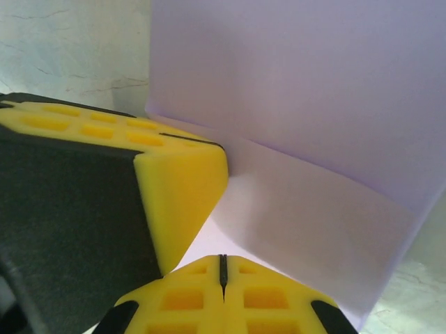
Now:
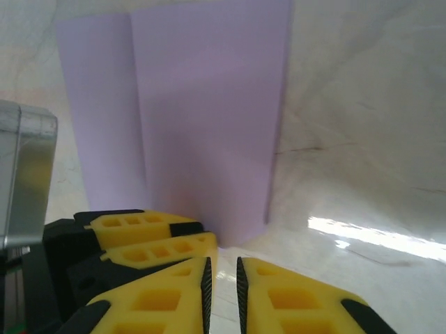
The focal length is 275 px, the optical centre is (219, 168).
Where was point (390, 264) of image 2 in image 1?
out of view
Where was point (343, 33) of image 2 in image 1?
out of view
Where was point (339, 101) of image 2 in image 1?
out of view
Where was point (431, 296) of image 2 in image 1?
out of view
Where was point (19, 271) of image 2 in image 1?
out of view
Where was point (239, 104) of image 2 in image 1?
out of view
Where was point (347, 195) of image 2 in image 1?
out of view
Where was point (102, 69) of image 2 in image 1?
out of view
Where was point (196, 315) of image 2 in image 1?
on the gripper
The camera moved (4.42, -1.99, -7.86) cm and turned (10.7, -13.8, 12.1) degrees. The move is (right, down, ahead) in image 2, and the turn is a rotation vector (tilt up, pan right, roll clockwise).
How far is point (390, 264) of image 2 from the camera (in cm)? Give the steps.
Match in image 1: out of view, so can't triangulate
Depth by eye ≈ 10.5 cm
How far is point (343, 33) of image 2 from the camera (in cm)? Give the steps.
Match in image 1: out of view, so can't triangulate
Depth by eye ≈ 9.2 cm
